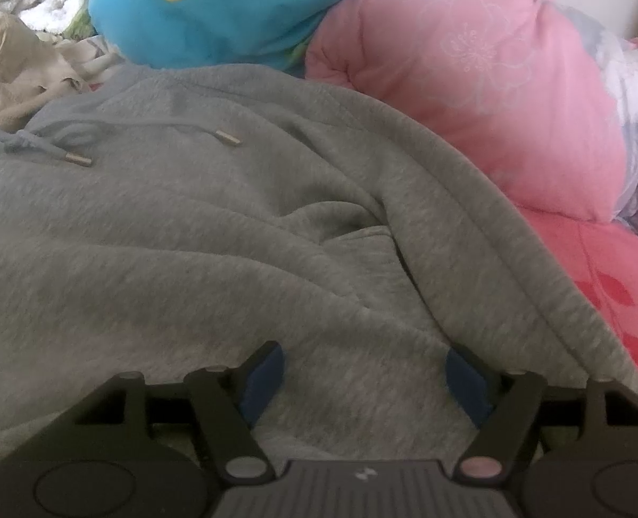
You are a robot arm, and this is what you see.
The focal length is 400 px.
| further back: the surface at (x=76, y=227) or the surface at (x=606, y=7) | the surface at (x=606, y=7) |
| Euclidean the surface at (x=497, y=35)–the surface at (x=606, y=7) | 224.5 cm |
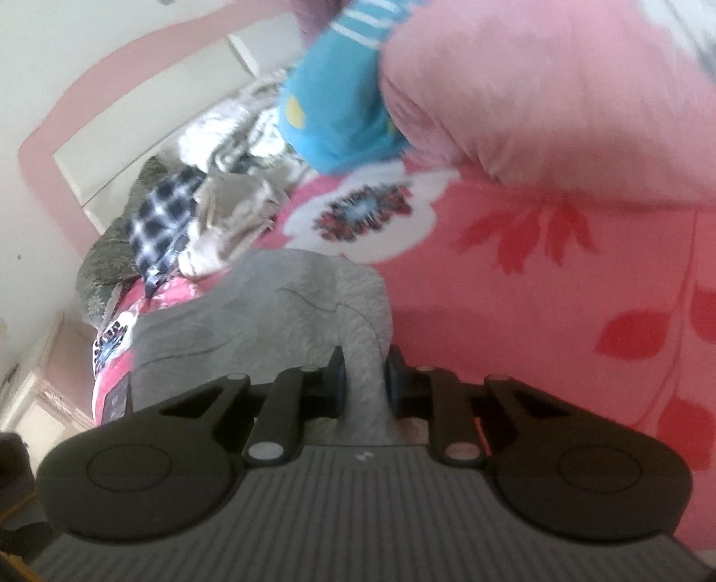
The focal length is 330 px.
| further back: the surface at (x=303, y=398) or the surface at (x=125, y=124) | the surface at (x=125, y=124) |
| Euclidean the surface at (x=368, y=77)–the surface at (x=259, y=393) | 32.8 cm |
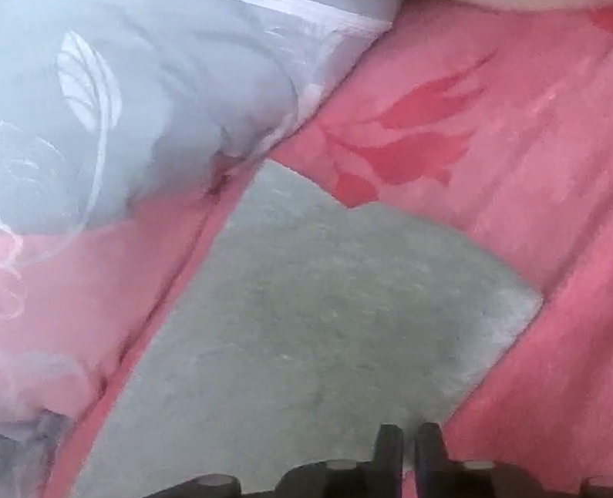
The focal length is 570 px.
| further back: the surface at (x=311, y=138) or the surface at (x=287, y=229) | the surface at (x=311, y=138) |
| Euclidean the surface at (x=221, y=8)–the surface at (x=311, y=138) | 10.6 cm |
